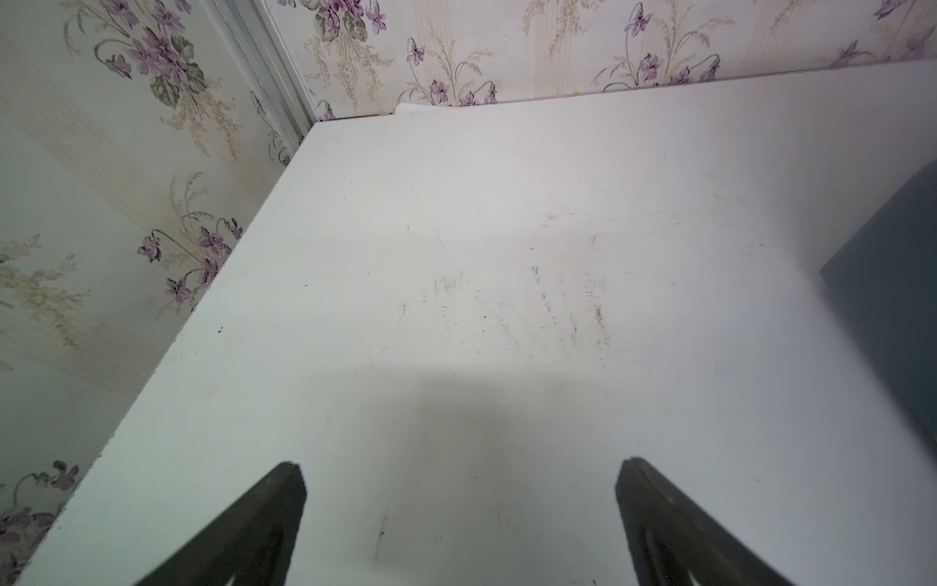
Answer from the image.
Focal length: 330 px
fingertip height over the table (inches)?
3

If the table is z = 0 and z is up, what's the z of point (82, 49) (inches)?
5

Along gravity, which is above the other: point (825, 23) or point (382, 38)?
point (382, 38)

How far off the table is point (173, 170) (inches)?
2

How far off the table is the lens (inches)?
7

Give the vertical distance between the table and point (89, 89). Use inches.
5

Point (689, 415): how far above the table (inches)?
0

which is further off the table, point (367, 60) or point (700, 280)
point (367, 60)

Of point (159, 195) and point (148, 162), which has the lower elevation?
point (159, 195)

